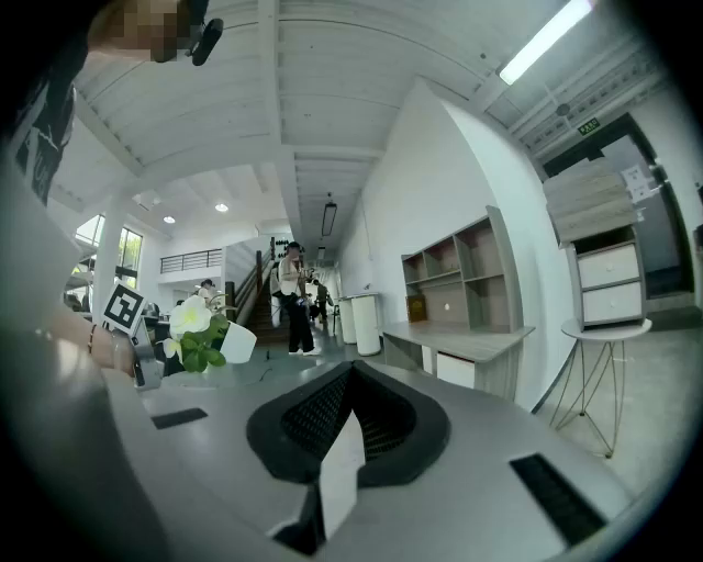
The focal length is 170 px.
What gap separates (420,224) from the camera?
53.78 inches

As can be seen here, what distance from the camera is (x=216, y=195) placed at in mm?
2773

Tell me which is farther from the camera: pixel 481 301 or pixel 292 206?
pixel 292 206

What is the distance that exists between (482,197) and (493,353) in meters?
0.844

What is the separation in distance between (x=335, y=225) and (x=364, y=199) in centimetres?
147.2

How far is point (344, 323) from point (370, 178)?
2.318 meters

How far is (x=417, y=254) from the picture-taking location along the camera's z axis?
4.103ft

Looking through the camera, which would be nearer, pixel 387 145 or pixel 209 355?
pixel 209 355

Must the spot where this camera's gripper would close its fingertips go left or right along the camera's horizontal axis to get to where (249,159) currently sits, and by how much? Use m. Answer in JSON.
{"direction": "left", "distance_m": 1.215}

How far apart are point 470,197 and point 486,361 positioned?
0.930 meters

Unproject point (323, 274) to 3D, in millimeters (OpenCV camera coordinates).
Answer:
(-856, -141, 4829)

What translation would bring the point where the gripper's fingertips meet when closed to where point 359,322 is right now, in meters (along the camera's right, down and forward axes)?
(0.094, 0.467, 1.883)

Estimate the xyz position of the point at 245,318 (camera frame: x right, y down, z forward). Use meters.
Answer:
(-2.603, 0.954, 3.578)

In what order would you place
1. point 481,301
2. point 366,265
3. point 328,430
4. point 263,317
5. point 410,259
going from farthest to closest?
1. point 263,317
2. point 366,265
3. point 410,259
4. point 481,301
5. point 328,430

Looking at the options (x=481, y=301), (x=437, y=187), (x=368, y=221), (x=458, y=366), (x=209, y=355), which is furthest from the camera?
(x=368, y=221)

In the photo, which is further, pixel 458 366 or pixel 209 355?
pixel 458 366

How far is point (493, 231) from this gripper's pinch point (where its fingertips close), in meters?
0.888

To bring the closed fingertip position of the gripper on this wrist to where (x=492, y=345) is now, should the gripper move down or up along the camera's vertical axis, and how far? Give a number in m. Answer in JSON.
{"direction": "down", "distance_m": 0.202}

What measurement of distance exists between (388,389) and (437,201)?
1387 mm

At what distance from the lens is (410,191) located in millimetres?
1434

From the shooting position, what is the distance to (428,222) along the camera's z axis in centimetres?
125.2

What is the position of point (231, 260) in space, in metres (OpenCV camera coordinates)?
(-2.705, -0.426, 3.211)

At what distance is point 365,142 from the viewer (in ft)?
5.700

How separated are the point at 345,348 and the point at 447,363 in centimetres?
191.6

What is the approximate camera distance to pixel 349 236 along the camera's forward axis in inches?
147.72

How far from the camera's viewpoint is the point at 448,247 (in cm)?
107.3

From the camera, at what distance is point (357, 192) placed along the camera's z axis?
2.875 metres
